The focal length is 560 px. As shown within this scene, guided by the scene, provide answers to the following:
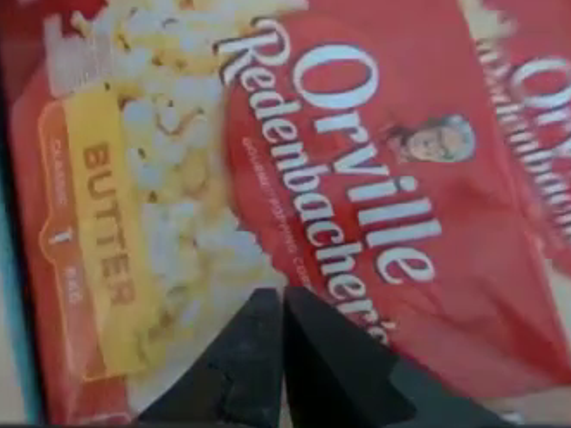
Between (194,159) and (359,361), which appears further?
(194,159)

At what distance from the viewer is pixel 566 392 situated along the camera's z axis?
123 mm

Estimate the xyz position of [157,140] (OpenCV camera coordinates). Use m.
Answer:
(-0.027, -0.015, 0.114)

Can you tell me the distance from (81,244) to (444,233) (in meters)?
0.07

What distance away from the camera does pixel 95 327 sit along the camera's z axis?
0.10m

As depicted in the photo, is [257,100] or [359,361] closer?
[359,361]

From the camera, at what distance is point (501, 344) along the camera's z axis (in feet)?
0.40

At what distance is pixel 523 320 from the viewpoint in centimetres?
12.3

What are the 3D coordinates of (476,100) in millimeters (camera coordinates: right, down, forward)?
(43, -26, 133)

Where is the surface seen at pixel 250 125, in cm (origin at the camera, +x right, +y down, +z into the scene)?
(-0.8, -1.9, 11.7)

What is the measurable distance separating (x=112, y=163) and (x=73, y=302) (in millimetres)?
29

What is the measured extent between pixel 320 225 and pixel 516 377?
0.167 ft

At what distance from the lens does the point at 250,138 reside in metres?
0.12

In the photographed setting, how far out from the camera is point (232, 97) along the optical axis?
0.386 feet

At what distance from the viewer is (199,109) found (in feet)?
0.38

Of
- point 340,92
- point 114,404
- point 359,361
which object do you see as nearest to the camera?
point 359,361

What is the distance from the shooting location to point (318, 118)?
0.12 meters

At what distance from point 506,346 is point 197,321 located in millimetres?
64

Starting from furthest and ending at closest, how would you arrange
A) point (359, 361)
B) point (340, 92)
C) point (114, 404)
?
point (340, 92), point (114, 404), point (359, 361)

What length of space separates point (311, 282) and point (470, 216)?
39 millimetres

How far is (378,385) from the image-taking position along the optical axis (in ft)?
0.22

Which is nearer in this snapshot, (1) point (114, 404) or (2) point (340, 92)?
(1) point (114, 404)

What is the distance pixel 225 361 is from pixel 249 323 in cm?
1.4
